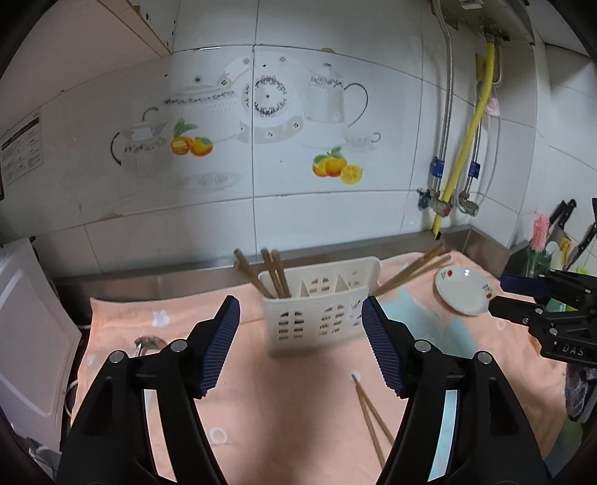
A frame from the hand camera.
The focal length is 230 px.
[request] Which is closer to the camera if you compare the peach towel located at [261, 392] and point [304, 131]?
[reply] the peach towel located at [261, 392]
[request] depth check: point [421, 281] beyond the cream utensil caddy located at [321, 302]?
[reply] yep
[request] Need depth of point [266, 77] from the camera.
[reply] about 10.8 inches
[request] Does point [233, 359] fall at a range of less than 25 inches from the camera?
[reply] yep
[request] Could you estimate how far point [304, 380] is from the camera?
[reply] about 12.4 inches
